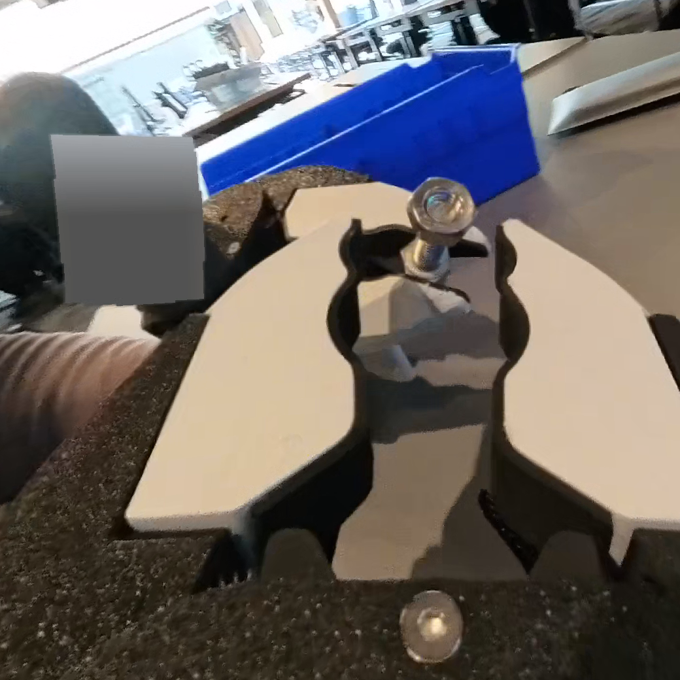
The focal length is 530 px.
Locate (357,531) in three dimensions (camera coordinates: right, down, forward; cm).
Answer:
(1.0, 7.5, 22.7)

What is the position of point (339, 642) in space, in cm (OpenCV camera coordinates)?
(0.1, 2.6, 5.2)

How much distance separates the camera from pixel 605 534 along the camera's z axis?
2.43 inches

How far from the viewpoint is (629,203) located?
0.995 ft

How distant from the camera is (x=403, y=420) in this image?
26.2 cm

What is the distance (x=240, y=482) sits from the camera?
0.07 m

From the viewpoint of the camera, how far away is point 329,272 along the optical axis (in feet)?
0.34

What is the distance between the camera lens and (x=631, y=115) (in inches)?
15.94

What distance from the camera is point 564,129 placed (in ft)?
1.46

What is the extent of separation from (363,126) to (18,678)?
34.9 centimetres

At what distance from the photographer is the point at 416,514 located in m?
0.22

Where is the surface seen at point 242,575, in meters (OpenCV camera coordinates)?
(-0.011, 0.028, 0.073)

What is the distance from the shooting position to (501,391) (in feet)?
0.25
